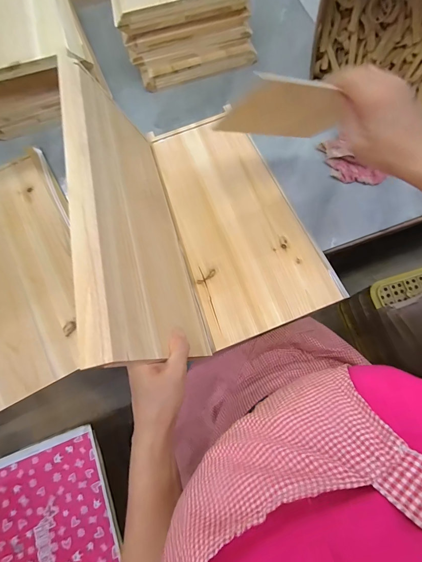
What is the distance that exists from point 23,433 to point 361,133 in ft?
4.704

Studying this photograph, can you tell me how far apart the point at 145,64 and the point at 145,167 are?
256 millimetres

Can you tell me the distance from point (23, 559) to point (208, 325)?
677 mm

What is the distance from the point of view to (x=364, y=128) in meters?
0.284

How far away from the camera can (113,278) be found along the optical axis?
0.298 meters

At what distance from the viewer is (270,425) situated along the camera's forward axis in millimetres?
260

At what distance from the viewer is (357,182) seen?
20.43 inches

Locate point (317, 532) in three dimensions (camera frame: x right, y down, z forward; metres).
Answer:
(0.063, 0.148, 0.170)

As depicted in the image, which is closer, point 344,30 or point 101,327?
point 101,327

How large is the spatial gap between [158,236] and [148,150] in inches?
8.44

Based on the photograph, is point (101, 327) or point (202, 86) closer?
point (101, 327)

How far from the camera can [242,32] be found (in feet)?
1.871

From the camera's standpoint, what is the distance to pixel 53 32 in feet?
1.638

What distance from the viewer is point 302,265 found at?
477 millimetres

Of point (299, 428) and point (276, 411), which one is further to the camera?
point (276, 411)

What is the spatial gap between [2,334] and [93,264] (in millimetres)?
329

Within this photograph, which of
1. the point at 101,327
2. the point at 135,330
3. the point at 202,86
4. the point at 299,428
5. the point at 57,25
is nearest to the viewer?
the point at 299,428

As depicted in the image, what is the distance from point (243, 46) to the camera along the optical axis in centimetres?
58.2

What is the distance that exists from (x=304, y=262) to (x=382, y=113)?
0.250 m

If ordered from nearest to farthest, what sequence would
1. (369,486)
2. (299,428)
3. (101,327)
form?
(369,486)
(299,428)
(101,327)

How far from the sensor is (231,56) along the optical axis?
0.597m

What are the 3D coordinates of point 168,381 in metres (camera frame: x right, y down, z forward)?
(-0.045, 0.109, 0.322)

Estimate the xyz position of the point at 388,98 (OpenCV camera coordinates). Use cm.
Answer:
(17.1, -17.6, 26.0)
